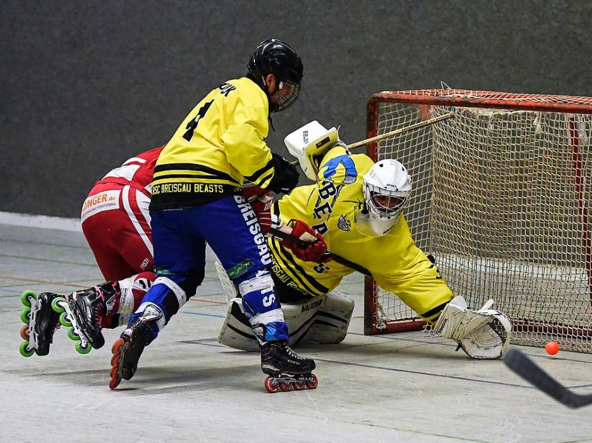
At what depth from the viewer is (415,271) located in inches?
422

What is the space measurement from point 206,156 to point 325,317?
2.74 meters

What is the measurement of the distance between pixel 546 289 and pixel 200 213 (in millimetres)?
4366

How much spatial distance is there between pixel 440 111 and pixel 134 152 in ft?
28.6

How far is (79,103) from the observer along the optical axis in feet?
72.3

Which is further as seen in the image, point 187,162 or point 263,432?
point 187,162

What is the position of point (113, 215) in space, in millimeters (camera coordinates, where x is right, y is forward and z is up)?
(-884, 9773, 28)

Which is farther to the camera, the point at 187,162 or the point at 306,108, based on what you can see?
the point at 306,108

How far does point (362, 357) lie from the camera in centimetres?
1062

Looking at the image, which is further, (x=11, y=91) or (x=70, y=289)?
(x=11, y=91)

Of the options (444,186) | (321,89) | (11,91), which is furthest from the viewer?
(11,91)

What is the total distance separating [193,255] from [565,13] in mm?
8013

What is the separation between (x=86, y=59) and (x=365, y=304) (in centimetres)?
1037

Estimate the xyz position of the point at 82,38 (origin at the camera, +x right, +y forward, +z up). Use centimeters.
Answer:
(-230, 2181, 198)

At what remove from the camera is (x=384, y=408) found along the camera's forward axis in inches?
321

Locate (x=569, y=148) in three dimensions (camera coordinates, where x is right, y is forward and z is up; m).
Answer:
(1.71, 12.62, 0.46)

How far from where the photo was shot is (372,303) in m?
12.0

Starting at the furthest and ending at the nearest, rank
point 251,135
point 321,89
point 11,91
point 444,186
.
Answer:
point 11,91, point 321,89, point 444,186, point 251,135

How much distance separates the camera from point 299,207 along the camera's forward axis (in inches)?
435

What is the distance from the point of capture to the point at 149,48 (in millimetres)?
21016

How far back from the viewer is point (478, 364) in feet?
34.1

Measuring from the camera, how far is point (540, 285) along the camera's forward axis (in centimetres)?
1291

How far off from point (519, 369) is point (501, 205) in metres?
8.61
